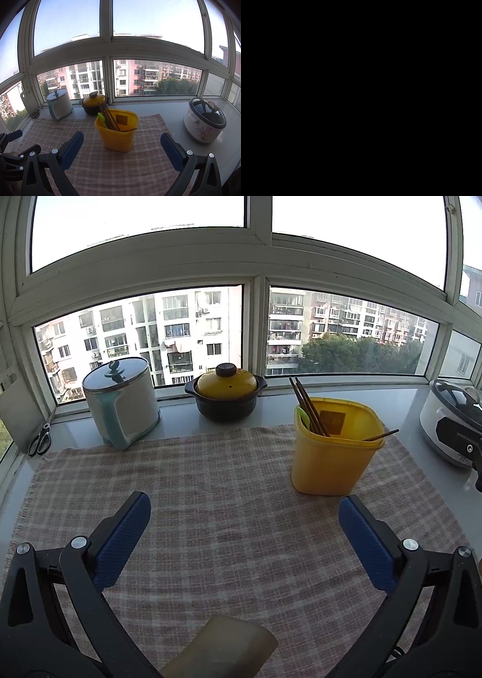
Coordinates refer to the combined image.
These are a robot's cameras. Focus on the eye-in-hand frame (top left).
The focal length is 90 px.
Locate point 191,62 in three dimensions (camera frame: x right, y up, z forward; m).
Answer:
(0.545, 0.331, 0.507)

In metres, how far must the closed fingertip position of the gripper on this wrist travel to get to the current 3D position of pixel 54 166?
0.099

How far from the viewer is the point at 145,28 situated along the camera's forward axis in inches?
17.56

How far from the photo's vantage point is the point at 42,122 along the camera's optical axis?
48.2cm

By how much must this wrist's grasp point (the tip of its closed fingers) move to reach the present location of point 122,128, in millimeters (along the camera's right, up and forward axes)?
(4, -70, 276)

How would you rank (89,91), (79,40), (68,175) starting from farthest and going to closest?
(89,91) → (79,40) → (68,175)

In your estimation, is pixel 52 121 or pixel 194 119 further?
pixel 52 121

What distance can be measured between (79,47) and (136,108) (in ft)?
1.777

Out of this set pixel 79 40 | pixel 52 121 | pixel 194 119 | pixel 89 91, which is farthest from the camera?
pixel 89 91

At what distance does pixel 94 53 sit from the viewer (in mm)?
467

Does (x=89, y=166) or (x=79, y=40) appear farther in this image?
(x=79, y=40)

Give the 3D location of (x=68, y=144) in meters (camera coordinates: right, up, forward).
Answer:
(-0.054, -0.040, 0.078)

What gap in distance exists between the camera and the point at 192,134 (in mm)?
351

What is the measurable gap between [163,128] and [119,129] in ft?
0.828

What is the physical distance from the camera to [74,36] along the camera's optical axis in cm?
41.2

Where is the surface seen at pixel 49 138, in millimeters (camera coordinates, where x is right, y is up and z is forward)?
(-404, -190, 375)

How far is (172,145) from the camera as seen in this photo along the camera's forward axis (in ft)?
0.262

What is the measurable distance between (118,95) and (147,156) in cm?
48.7

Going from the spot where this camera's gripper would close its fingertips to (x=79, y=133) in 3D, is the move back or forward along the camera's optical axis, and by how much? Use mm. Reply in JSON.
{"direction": "back", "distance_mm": 29}

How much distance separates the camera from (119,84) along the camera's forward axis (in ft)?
2.153

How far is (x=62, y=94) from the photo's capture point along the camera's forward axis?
0.496 m

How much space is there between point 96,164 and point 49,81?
2.367 ft

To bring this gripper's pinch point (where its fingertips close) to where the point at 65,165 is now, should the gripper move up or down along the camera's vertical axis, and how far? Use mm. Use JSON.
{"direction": "down", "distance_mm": 19}

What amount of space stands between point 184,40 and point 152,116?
2.189ft

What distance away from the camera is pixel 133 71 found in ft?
1.993

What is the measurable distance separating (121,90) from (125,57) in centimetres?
24.9

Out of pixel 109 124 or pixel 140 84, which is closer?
pixel 109 124
